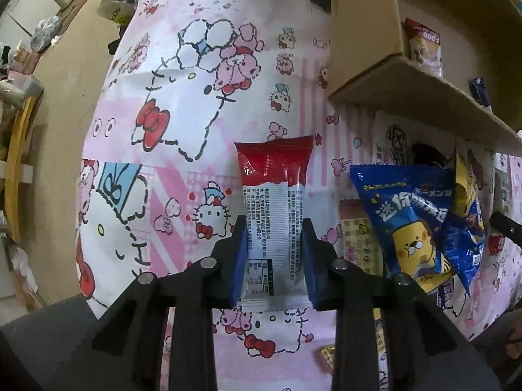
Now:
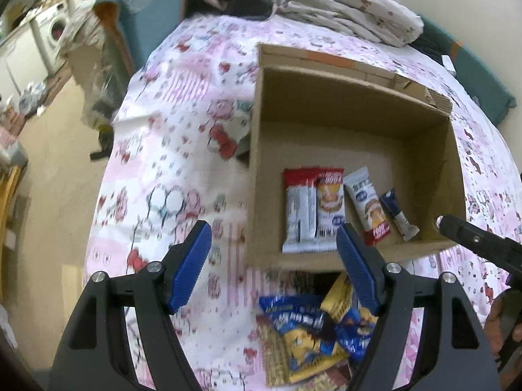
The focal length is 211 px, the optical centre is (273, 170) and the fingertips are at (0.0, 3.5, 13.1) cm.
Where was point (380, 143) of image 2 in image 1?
[465, 31]
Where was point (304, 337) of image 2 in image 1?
[425, 238]
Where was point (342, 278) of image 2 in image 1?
[461, 154]
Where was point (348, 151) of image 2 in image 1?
[439, 21]
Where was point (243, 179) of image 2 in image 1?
[320, 16]
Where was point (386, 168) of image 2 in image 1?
[472, 56]
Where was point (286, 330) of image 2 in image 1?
[401, 222]
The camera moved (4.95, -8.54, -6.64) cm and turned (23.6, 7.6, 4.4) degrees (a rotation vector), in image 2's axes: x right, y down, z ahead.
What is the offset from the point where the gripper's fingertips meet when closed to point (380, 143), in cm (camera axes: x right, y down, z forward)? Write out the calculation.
In image 1: (465, 31)
Lens distortion: too large to triangulate
Depth ≈ 30.2 cm
Right of the camera ≈ 16.9 cm
Down from the camera ≈ -4.4 cm
From the fingertips = (right, down, depth) − fingertips = (16.9, -4.4, 30.2) − (0.0, 3.5, 13.1) = (16.9, -7.9, 17.1) cm
Between the fingers? no
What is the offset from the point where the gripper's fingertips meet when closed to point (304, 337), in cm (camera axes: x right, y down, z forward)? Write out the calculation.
In image 1: (425, 238)
Lens distortion: too large to triangulate
Depth ≈ 14.7 cm
Right of the camera ≈ 2.9 cm
Down from the camera ≈ 15.3 cm
From the fingertips = (right, down, depth) − fingertips = (2.9, 15.3, 14.7) − (0.0, 3.5, 13.1) = (2.9, 11.8, 1.6) cm
Between the fingers? no
